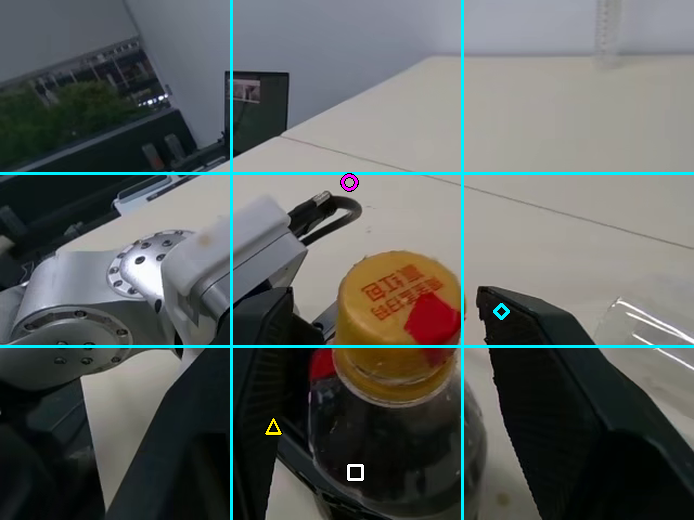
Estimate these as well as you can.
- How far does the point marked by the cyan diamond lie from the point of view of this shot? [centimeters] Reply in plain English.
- 9.2 cm, roughly.
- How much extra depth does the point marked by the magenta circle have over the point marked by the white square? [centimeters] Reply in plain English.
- 40.0 cm.
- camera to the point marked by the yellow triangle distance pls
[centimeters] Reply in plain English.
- It's 7.9 cm away.
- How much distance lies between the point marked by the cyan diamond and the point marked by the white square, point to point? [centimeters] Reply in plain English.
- Close to 5.6 cm.
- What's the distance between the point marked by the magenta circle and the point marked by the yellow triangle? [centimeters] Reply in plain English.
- It's about 44.8 cm.
